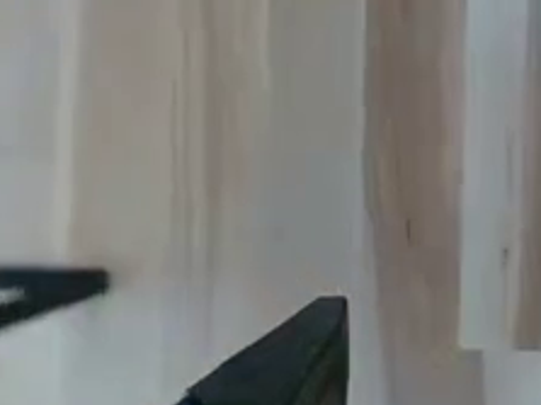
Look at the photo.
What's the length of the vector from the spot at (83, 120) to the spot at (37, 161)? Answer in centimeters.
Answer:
2.9 centimeters.
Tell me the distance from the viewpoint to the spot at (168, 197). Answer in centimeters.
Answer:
37.2 centimeters.
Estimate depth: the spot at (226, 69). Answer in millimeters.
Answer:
368 millimeters.
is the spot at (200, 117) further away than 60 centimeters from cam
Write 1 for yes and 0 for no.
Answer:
0
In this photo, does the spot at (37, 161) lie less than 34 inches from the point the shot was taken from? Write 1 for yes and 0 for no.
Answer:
1
